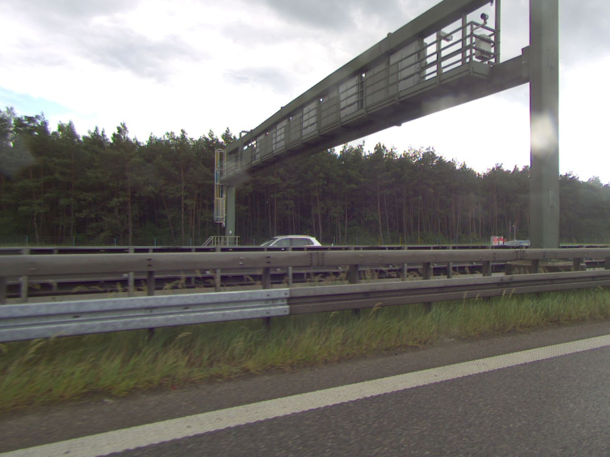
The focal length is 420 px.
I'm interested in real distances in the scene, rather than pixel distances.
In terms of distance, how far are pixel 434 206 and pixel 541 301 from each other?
54.3 meters

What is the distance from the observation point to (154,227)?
50445 millimetres

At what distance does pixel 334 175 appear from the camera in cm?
5331

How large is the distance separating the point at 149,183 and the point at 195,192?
1191 cm

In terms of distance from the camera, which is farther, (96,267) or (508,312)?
(508,312)

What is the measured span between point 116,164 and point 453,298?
146 ft

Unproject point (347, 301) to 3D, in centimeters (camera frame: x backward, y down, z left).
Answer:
(-537, 90, -56)

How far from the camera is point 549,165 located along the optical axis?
934 centimetres

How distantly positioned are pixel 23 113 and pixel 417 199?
49839 millimetres

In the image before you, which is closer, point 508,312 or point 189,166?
point 508,312

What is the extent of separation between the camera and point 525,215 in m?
9.43

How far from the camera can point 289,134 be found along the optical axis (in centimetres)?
2025

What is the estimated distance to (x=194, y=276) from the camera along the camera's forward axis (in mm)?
4905

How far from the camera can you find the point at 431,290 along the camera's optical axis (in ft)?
19.7

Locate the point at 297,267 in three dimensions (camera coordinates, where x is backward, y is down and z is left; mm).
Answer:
(-5165, 465, 90)

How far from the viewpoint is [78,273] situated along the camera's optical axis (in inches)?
167

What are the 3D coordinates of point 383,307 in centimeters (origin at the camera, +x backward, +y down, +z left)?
(-618, 113, -118)

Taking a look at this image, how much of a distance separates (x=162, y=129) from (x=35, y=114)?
14756mm

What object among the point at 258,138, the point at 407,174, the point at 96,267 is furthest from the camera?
the point at 407,174

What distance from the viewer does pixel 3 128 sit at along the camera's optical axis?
1868 inches

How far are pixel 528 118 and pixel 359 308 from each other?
680 cm

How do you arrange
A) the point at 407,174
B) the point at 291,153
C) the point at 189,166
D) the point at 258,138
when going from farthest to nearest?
the point at 407,174, the point at 189,166, the point at 258,138, the point at 291,153

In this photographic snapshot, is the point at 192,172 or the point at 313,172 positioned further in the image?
the point at 313,172
